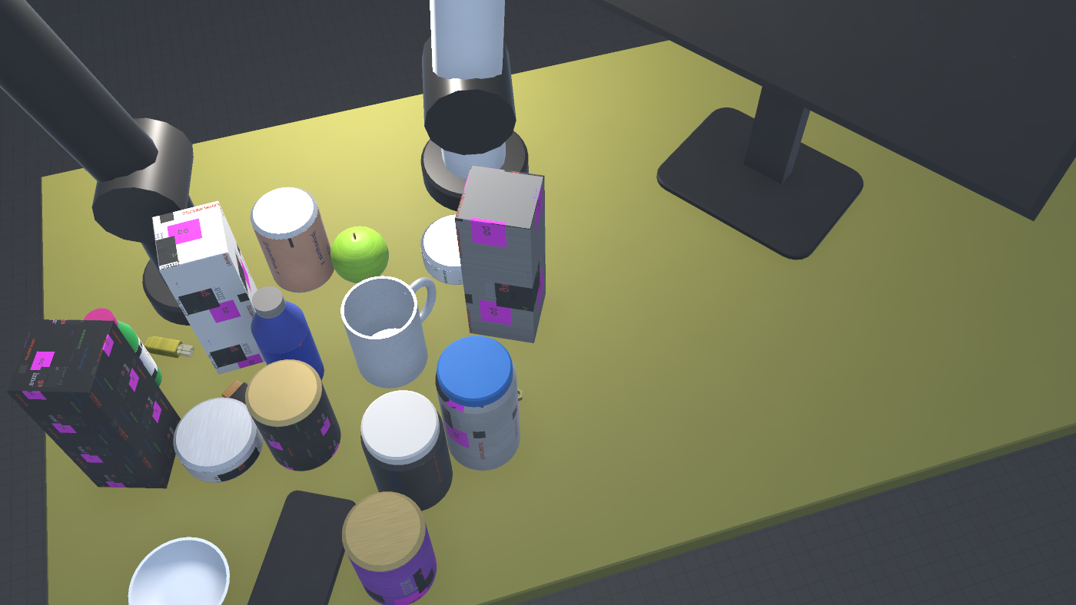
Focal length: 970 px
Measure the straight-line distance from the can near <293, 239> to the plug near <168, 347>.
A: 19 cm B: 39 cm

A

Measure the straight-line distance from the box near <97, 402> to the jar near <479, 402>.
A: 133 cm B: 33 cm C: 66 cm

B

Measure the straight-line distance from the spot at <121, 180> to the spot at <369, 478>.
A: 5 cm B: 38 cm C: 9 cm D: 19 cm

B

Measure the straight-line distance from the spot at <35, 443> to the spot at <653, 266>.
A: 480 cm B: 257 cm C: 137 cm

C

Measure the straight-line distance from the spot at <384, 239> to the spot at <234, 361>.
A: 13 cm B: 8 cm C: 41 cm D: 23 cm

D

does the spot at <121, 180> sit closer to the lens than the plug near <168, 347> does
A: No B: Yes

B

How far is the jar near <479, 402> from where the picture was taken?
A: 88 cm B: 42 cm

A

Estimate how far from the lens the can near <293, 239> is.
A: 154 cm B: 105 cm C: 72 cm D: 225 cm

B

